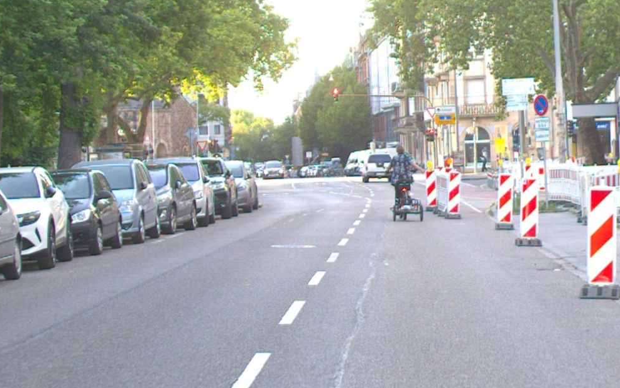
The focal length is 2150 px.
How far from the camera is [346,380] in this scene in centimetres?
1502

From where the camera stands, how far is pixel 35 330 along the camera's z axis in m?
19.4

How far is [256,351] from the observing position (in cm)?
1718

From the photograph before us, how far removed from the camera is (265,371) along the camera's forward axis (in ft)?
50.7

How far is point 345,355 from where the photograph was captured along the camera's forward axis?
1676cm

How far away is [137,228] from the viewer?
38836mm

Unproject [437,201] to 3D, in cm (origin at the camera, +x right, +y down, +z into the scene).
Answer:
(306, 18, 5159)

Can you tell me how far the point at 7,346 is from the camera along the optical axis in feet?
58.2

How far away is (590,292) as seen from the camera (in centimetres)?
2428

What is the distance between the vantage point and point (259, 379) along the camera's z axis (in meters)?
15.0
